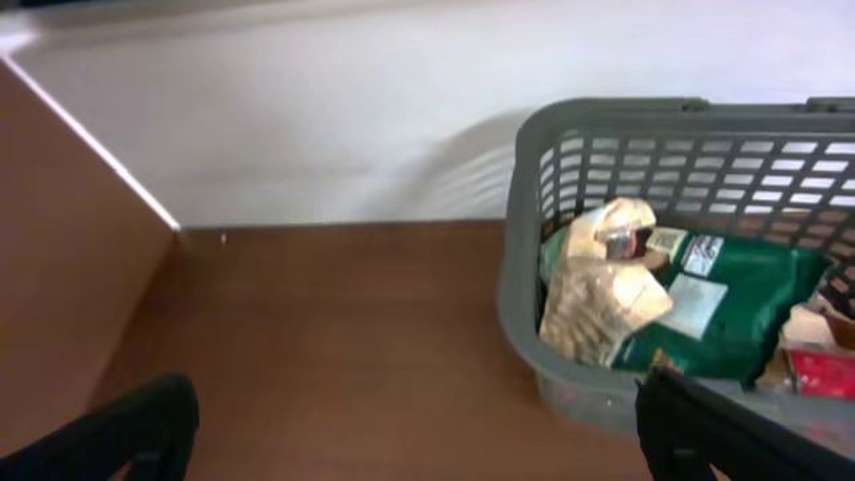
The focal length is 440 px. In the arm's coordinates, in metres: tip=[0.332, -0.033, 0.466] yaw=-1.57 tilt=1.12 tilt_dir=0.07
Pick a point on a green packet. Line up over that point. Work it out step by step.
Green packet: pixel (735, 279)
Where the gripper would land: below the image
Offset right in the image ≈ 0.255 m
Offset up in the image ≈ 0.190 m
Image right, in the arm's axes = (cos(yaw), sin(yaw)) = (cos(-1.57), sin(-1.57)) = (0.001, -1.000)
Image up, in the arm's axes = (-sin(yaw), cos(yaw)) = (1.000, 0.001)
Move = offset right * image right + offset up * image up = 0.255 * (0.001, -1.000) + 0.190 * (1.000, 0.001) = (0.190, -0.255) m
Target = tip + move = (0.332, -0.033) + (0.190, -0.255) = (0.522, -0.288) m
Distance to move = sqrt(0.190^2 + (-0.255)^2) = 0.318 m
Lined up to begin with (within 0.02 m)? 0.318 >= 0.02, so no
